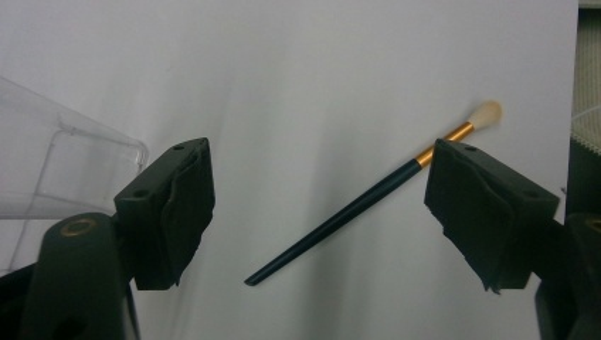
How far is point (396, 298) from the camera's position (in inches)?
6.23

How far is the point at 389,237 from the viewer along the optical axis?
163 millimetres

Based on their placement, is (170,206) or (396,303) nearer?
(170,206)

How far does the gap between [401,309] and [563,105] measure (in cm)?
14.3

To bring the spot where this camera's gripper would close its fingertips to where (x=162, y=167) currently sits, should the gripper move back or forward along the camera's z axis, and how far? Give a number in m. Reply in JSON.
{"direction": "back", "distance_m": 0.024}

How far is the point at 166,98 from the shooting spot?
0.181 meters

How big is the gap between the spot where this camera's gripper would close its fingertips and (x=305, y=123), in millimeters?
70

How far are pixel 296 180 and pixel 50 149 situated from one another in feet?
0.390

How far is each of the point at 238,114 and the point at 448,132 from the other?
4.66 inches

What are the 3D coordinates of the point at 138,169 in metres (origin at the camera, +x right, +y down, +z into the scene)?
(-0.089, -0.001, 0.168)

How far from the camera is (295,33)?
18.3cm

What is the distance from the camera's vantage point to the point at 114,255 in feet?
0.202

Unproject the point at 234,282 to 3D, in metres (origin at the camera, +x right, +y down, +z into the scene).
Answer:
(-0.035, 0.060, 0.163)

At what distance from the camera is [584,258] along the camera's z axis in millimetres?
59

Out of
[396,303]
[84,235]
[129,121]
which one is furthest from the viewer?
[129,121]

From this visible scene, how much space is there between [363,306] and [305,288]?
1.23 inches

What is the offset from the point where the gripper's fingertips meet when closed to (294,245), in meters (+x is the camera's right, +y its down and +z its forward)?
(-0.008, 0.045, 0.057)

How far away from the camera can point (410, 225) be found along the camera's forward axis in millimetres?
164

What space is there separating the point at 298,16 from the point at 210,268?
155 millimetres

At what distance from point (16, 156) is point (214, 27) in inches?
4.74

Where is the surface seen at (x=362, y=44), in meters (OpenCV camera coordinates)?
(0.036, -0.074, 0.180)

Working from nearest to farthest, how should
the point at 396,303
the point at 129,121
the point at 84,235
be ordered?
the point at 84,235 → the point at 396,303 → the point at 129,121

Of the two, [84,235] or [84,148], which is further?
[84,148]

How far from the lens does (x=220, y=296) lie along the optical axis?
0.163m

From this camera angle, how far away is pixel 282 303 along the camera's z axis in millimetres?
161

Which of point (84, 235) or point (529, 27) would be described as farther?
point (529, 27)

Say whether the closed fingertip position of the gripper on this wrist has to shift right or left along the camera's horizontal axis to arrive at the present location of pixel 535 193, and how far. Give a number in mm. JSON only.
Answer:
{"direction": "right", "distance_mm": 50}
